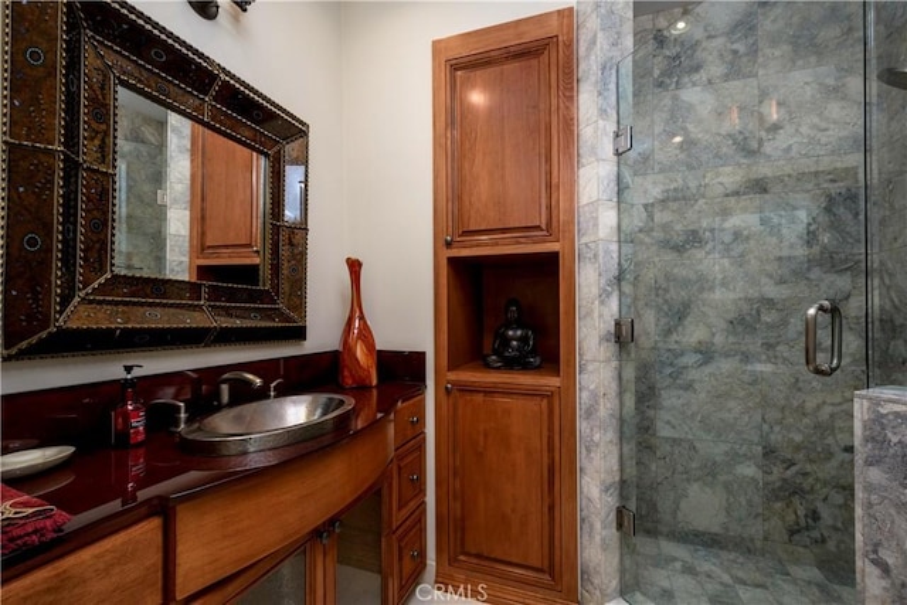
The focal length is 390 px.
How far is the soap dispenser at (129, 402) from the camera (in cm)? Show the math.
Endpoints: (128, 363), (128, 447)
Physical size ≈ 19.5 cm
Size in pixels = 447 − 363 = 84 px
Depth = focal length × physical size ÷ size in pixels = 390 × 19.5 ÷ 84 = 90.5 cm
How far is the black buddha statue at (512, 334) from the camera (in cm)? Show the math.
Endpoints: (512, 298), (512, 369)
Physical size ≈ 31.5 cm
Size in pixels = 369 − 298 = 71 px
Depth = focal length × physical size ÷ size in pixels = 390 × 31.5 ÷ 71 = 173.0 cm
